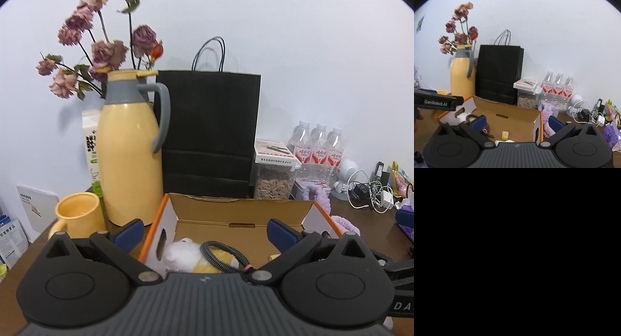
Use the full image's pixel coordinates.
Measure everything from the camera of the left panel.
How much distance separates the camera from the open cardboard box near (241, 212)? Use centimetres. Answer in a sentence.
From where the picture was taken, the open cardboard box near (241, 212) is about 39.5 cm away.
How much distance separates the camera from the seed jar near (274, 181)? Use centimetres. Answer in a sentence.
From where the picture was taken, the seed jar near (274, 181) is about 46.6 cm away.
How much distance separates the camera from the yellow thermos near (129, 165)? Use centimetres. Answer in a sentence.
From where the picture was taken, the yellow thermos near (129, 165) is about 33.0 cm away.
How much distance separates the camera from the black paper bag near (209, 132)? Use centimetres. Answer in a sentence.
From where the picture was taken, the black paper bag near (209, 132) is about 45.3 cm away.
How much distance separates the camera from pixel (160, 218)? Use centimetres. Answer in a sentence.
From where the picture was taken, pixel (160, 218) is about 31.4 cm away.
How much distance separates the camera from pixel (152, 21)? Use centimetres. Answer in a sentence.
From where the picture was taken, pixel (152, 21) is about 43.2 cm away.
